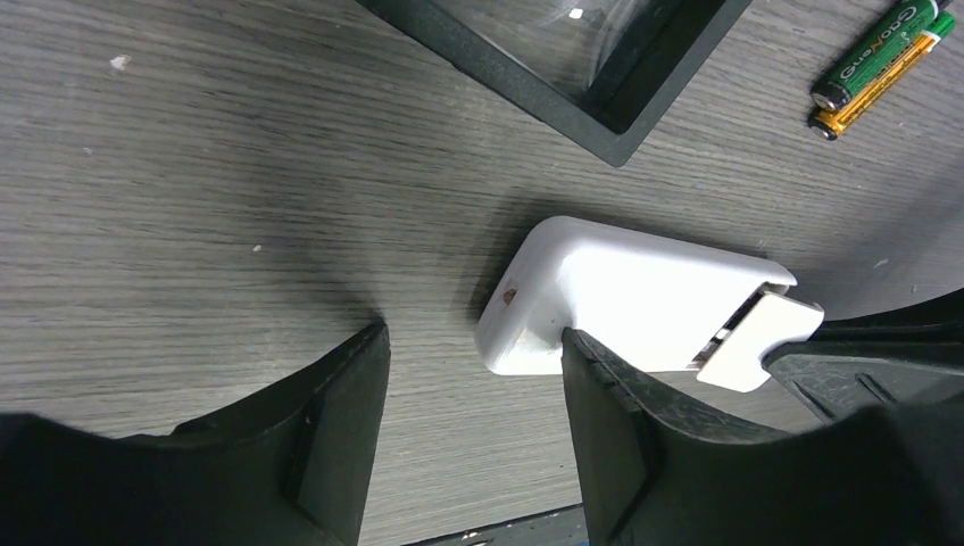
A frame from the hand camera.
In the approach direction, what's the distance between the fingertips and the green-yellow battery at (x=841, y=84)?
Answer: 0.055 m.
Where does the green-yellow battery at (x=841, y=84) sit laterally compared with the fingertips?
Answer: 0.111 m right.
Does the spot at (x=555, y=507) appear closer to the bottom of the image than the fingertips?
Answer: Yes.
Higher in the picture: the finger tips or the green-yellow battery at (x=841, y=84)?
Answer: The green-yellow battery at (x=841, y=84).
